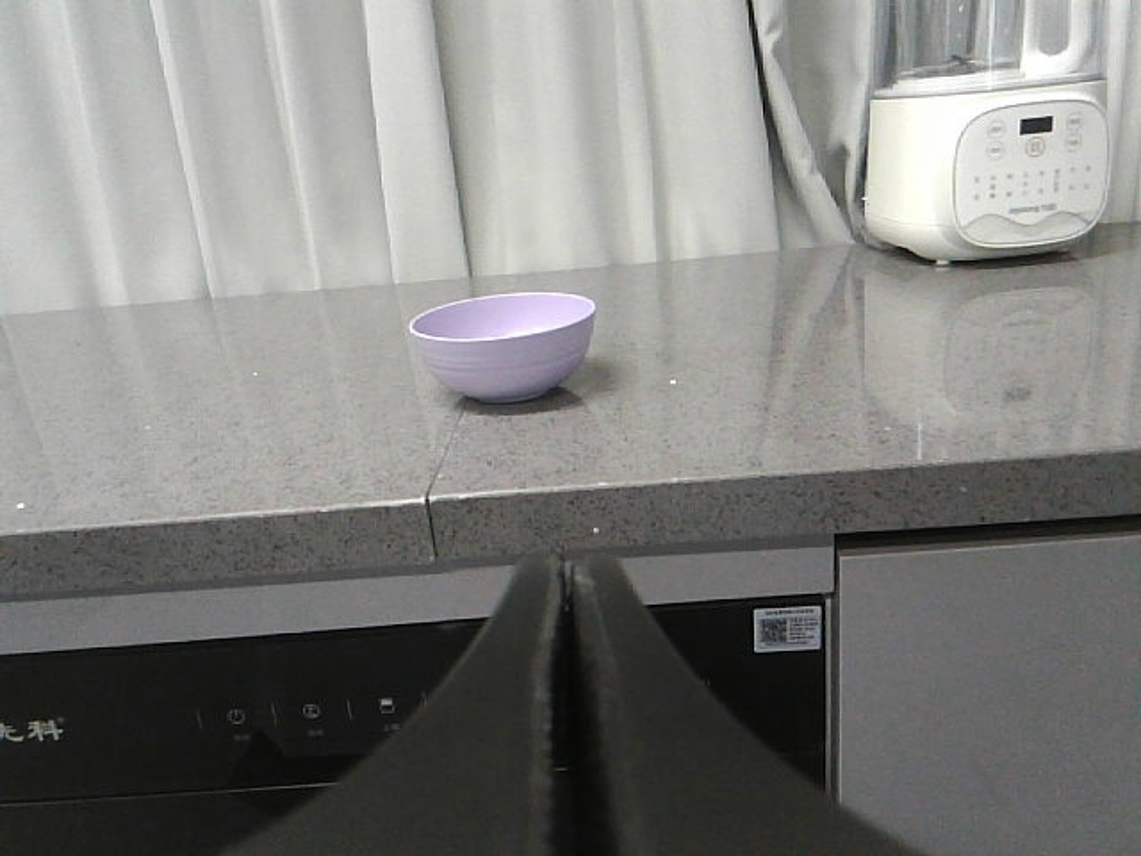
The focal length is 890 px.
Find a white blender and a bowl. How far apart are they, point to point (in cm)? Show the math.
White blender: pixel (988, 132), depth ≈ 82.3 cm
Bowl: pixel (501, 348), depth ≈ 57.4 cm
Gap across the image ≈ 48.0 cm
Depth gap = 82.3 - 57.4 = 24.9 cm
Straight-line distance = sqrt(gap across the image^2 + depth gap^2) = sqrt(48.0^2 + 24.9^2) = 54.1 cm
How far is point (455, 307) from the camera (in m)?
0.681
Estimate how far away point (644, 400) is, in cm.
60.8
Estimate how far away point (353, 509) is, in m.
0.489
